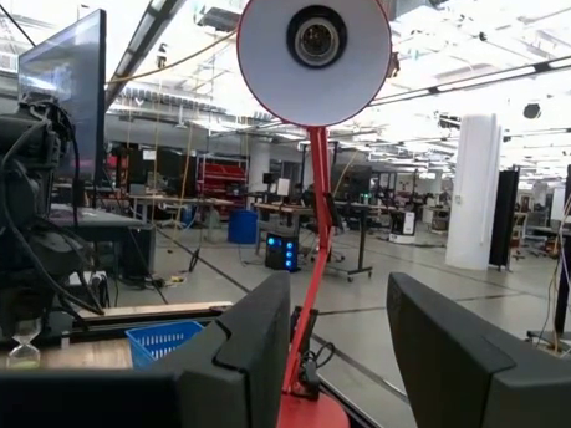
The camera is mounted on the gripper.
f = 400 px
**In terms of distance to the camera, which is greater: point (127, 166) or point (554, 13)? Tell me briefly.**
Farther: point (127, 166)

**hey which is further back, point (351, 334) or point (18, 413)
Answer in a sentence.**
Point (351, 334), it's more distant.

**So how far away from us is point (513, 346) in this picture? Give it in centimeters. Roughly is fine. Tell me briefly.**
Roughly 6 cm.

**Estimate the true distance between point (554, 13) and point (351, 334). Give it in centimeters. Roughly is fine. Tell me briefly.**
roughly 330 cm

